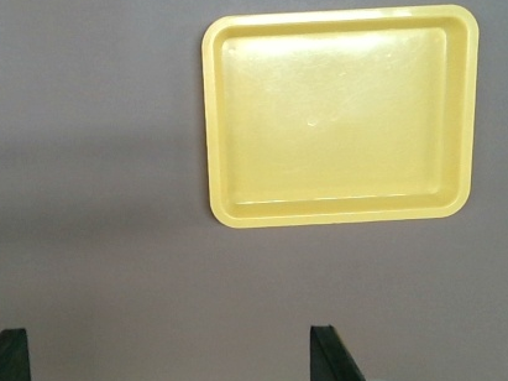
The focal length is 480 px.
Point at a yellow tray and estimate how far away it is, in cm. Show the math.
Pixel: (340, 110)
Endpoints: (207, 123), (473, 109)
Span in the image = √((473 − 207)² + (123 − 109)²) = 266 px
Real span ≈ 33.4 cm
Distance = focal length × real span / span in the image = 480 × 33.4 / 266 = 60.3 cm
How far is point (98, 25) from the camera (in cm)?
59.5
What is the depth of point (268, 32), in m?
0.593
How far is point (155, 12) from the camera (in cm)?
59.2
